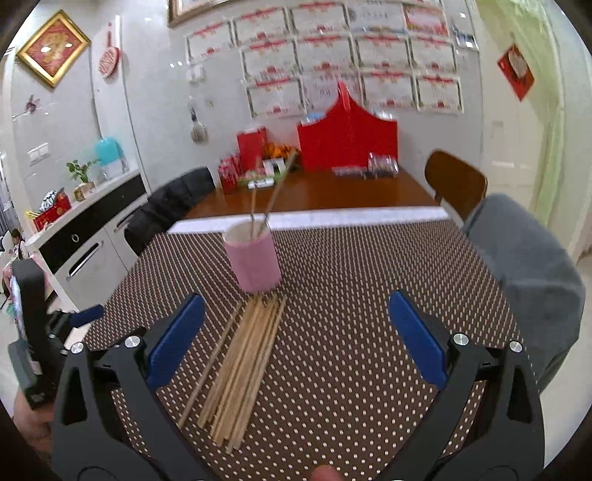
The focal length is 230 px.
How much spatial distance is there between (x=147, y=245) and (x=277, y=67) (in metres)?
0.948

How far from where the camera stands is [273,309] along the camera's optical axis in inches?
14.05

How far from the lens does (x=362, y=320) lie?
310 millimetres

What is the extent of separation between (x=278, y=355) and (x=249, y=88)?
1109 mm

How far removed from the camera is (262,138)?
39.86 inches

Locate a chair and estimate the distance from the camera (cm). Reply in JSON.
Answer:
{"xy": [174, 198], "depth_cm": 79.6}

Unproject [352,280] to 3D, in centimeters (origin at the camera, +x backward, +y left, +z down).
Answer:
(-38.5, -9.7, 9.2)

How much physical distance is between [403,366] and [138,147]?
166.0cm

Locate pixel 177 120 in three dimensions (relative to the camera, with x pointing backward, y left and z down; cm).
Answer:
(-106.0, 68.0, -60.9)

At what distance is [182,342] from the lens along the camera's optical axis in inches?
3.23

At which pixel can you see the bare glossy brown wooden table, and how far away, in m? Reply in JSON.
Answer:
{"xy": [333, 192], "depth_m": 0.723}

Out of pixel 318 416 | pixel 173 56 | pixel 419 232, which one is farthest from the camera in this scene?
pixel 173 56

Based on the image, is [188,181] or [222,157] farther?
[222,157]

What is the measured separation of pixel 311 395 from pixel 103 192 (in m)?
1.372

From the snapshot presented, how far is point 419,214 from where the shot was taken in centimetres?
53.5

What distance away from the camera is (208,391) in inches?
9.19

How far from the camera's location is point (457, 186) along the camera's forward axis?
68.4 cm

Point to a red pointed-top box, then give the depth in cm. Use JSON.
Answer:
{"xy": [348, 139], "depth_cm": 84.3}

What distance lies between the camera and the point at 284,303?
14.18 inches

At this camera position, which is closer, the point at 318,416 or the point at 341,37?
the point at 318,416
